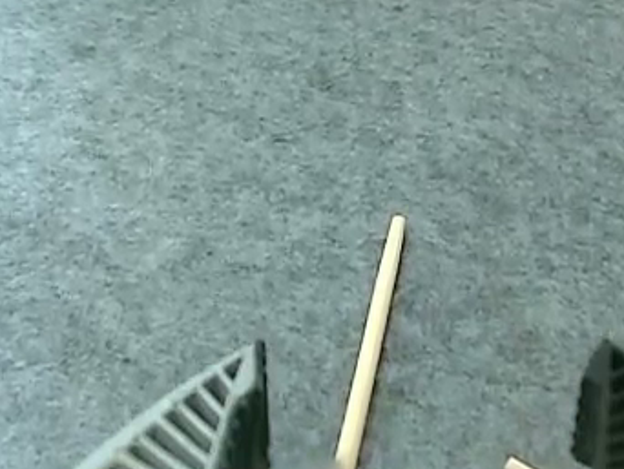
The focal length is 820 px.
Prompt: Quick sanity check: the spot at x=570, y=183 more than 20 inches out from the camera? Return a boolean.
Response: False

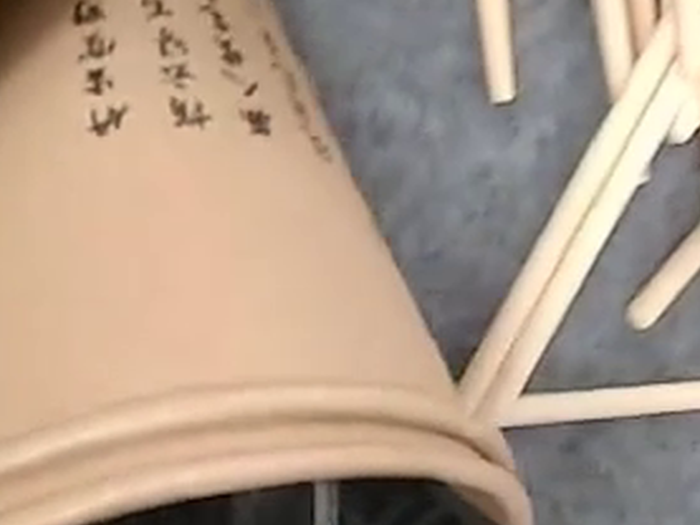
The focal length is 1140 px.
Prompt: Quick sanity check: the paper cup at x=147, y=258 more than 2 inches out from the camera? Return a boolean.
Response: True

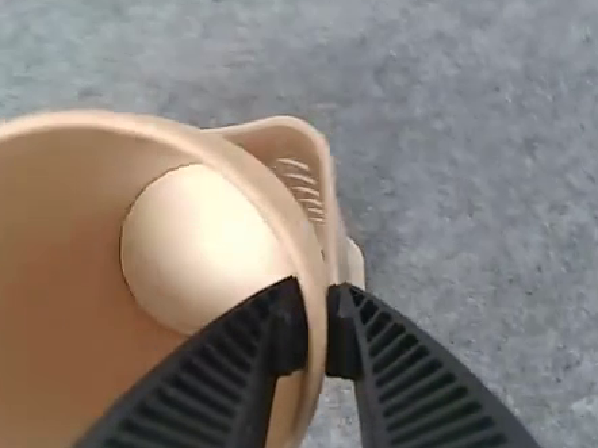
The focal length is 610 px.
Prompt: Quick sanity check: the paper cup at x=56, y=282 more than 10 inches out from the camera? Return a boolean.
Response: False

